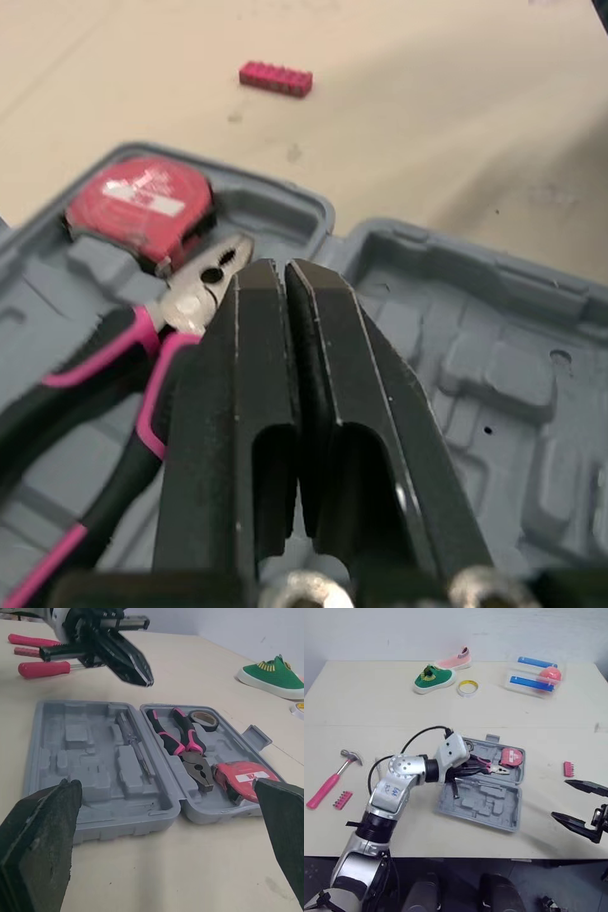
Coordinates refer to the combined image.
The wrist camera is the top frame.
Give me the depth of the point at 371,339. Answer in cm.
Roughly 7.0 centimetres.

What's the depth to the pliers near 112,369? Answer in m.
I'd say 0.164 metres.

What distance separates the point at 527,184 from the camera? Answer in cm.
Roughly 27.0 centimetres.

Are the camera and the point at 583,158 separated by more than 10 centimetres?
yep

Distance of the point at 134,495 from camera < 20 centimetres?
yep

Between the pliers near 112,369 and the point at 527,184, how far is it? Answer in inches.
Roughly 9.0 inches.

